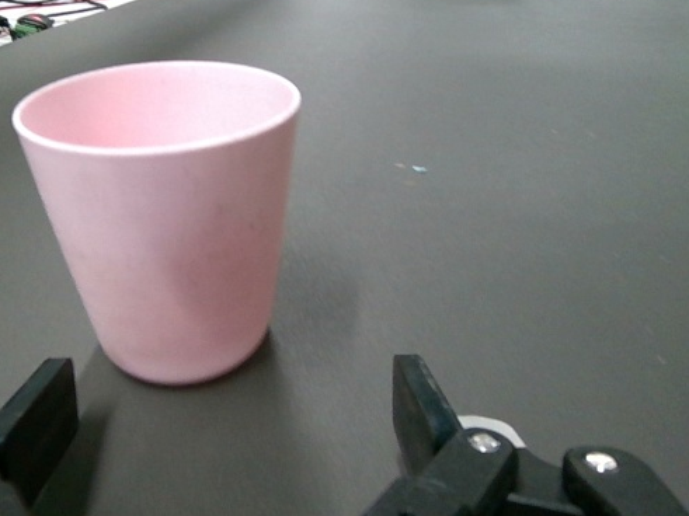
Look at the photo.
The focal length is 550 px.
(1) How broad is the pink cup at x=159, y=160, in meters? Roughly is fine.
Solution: 0.06
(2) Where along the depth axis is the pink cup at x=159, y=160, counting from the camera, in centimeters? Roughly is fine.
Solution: 12
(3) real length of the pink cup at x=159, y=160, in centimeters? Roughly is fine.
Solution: 10
